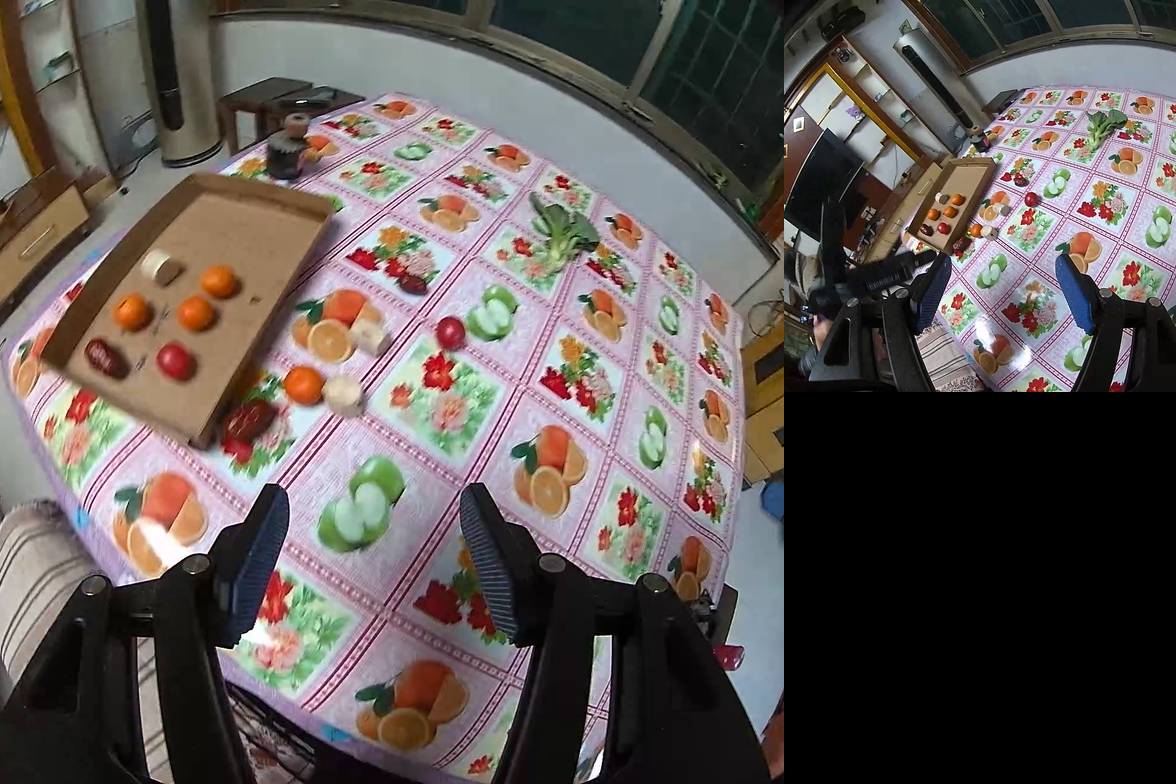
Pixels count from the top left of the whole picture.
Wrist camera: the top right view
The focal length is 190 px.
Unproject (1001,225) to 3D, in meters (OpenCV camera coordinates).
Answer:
(0.050, 0.067, 0.425)

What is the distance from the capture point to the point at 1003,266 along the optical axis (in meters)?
0.36

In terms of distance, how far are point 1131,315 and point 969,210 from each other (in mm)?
449

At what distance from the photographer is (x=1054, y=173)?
0.41 meters

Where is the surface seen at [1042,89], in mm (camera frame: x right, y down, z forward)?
(261, -481, 693)

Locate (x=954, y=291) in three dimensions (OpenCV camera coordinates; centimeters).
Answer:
(-6.2, 21.6, 37.8)

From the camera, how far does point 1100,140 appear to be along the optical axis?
37.6cm

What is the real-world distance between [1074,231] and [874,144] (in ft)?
7.78

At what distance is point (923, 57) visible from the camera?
1575 millimetres

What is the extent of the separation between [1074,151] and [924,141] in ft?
7.49

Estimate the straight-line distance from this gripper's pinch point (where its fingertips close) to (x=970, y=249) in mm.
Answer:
325

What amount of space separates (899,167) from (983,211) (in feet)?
7.08

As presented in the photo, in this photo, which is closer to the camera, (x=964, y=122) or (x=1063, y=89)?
(x=1063, y=89)

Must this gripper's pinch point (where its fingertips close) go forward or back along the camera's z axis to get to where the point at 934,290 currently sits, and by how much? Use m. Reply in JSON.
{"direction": "back", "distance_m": 0.036}

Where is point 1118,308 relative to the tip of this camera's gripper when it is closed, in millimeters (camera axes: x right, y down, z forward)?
(44, 6, -72)

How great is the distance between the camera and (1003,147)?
610 mm

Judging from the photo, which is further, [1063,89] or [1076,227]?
[1063,89]

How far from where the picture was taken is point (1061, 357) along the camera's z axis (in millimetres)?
185

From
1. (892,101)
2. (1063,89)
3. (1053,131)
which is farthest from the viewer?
(892,101)

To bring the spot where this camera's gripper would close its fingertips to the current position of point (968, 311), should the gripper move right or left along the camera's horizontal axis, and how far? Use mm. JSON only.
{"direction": "left", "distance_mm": 47}

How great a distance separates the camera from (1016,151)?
551mm

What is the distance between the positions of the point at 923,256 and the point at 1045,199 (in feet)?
0.94

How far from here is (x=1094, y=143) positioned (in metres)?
0.37

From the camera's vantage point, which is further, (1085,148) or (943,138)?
(943,138)

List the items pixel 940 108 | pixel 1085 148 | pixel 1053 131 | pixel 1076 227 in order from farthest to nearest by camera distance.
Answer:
pixel 940 108
pixel 1053 131
pixel 1085 148
pixel 1076 227

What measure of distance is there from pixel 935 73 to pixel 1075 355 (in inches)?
92.88

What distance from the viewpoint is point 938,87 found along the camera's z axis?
1801mm
